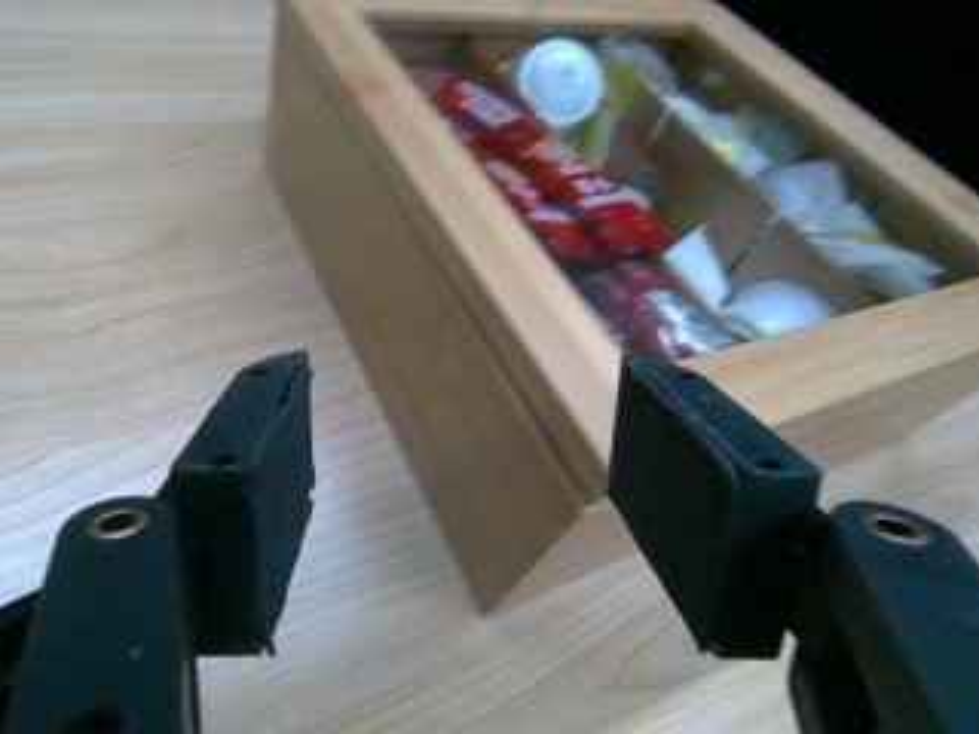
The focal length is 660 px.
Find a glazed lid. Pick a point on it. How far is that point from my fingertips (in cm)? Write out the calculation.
Where the fingertips would meet: at (461, 405), depth ≈ 11.2 cm
Glazed lid: at (561, 71), depth ≈ 28.5 cm
Forward = object depth − fingertip depth = 28.5 − 11.2 = 17.3 cm
Right of the fingertips ≈ 6.0 cm
Down from the fingertips ≈ -13.4 cm
Total distance = √(forward² + right² + down²) = √(17.3² + 6.0² + (-13.4)²) = 22.7 cm
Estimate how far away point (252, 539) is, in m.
0.073
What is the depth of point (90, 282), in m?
0.252
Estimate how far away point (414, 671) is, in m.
0.193
